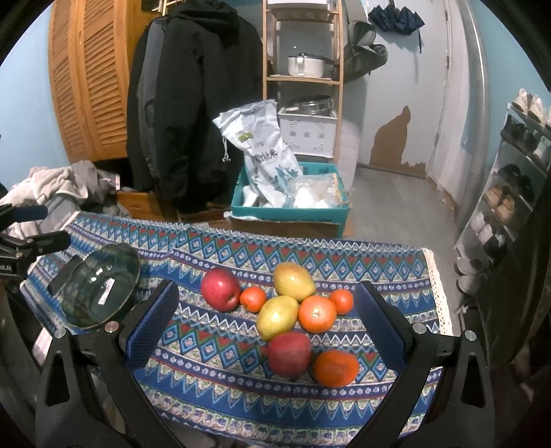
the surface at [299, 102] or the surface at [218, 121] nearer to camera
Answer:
the surface at [218, 121]
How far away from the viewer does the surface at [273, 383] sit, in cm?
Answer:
25.2cm
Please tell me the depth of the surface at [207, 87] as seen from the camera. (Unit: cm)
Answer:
56.0cm
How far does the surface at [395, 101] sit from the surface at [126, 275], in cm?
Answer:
178.7cm
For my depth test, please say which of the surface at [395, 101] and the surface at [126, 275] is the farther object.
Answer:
the surface at [395, 101]
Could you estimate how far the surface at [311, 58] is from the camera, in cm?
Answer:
61.4cm
